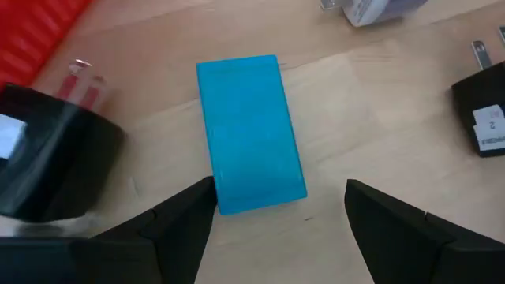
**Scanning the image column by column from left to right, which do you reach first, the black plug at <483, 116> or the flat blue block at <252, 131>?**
the flat blue block

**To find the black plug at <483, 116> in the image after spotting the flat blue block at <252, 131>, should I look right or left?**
right

